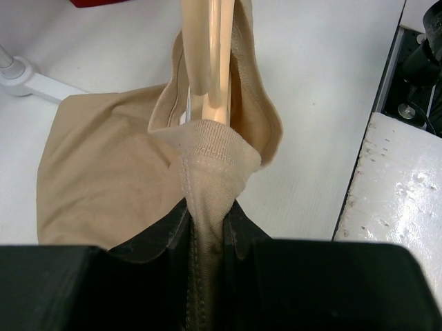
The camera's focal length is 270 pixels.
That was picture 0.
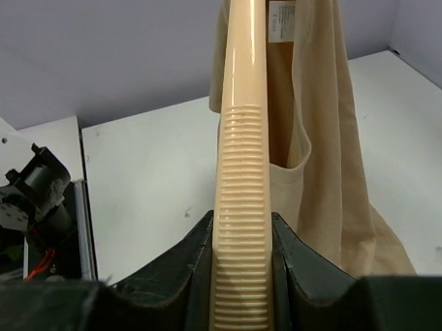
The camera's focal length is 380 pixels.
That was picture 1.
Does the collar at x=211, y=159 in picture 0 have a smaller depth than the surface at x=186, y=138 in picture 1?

yep

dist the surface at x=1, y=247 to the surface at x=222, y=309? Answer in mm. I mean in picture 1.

568mm

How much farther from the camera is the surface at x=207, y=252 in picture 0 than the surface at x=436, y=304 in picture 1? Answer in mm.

71mm

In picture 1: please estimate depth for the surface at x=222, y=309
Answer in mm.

98mm

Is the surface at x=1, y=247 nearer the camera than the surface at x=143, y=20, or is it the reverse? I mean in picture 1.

the surface at x=1, y=247

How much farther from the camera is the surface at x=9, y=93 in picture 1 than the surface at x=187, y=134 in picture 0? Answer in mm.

584mm

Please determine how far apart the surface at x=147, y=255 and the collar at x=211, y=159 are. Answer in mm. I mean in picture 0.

50mm

